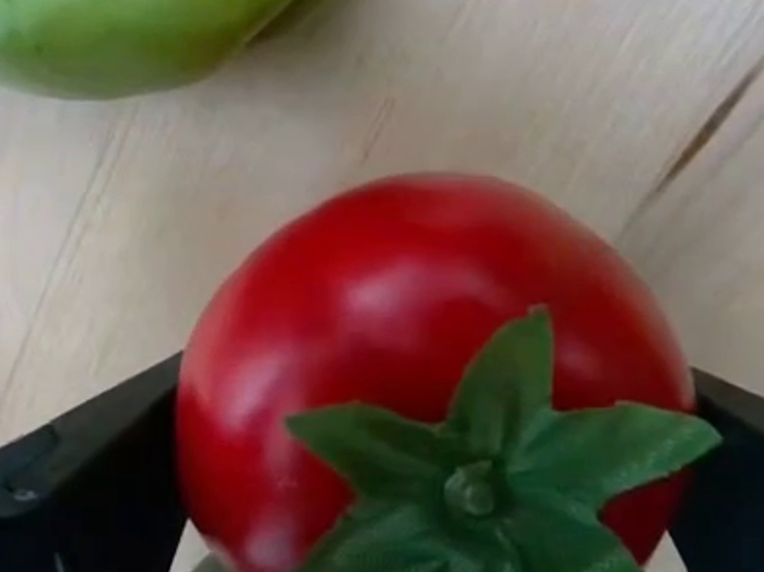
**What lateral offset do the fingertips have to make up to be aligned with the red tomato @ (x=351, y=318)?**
0.9 centimeters to the left, approximately.

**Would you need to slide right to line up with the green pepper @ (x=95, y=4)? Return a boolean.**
false

